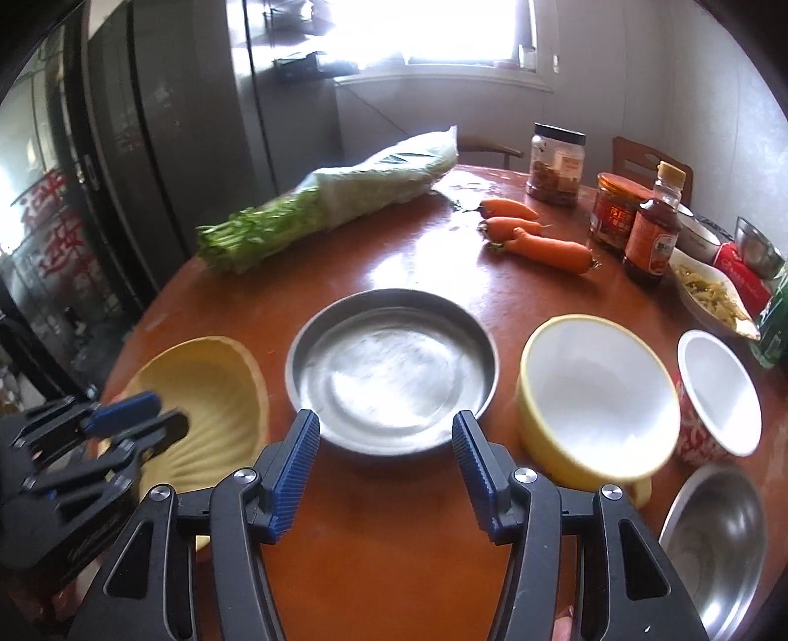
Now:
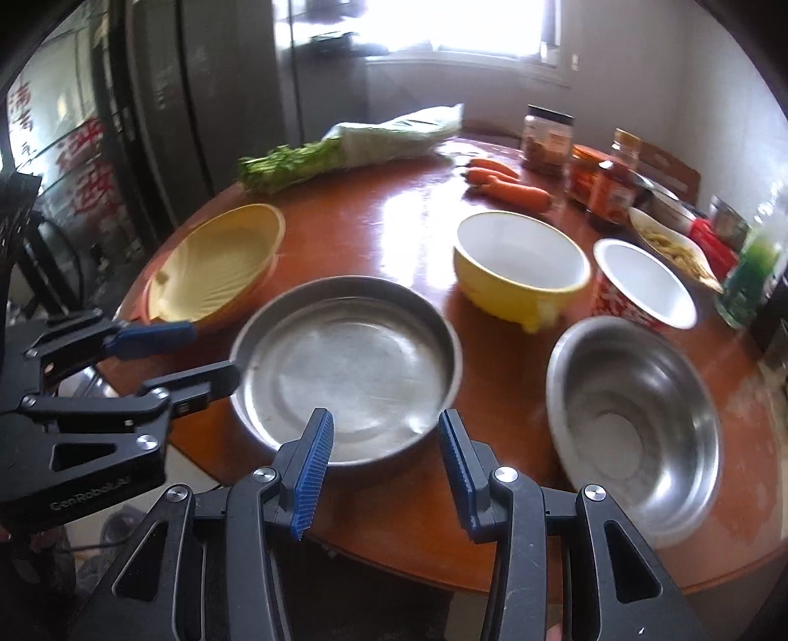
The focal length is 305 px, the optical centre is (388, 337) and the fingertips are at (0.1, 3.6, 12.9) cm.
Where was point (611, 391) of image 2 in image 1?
[688, 526]
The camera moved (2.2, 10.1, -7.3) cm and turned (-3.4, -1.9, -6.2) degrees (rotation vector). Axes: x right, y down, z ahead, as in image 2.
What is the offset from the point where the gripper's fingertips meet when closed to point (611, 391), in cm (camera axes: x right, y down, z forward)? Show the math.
Same point in image 1: (688, 526)
Lens distortion: too large to triangulate
Estimated depth ≈ 16.5 cm
Right of the camera ≈ 15.3 cm
Down from the camera ≈ 3.7 cm
From the fingertips = (right, down, depth) − fingertips = (15.3, 3.7, 16.5) − (0.1, 3.6, 12.9) = (15.2, 0.1, 3.6) cm
Between the fingers? no
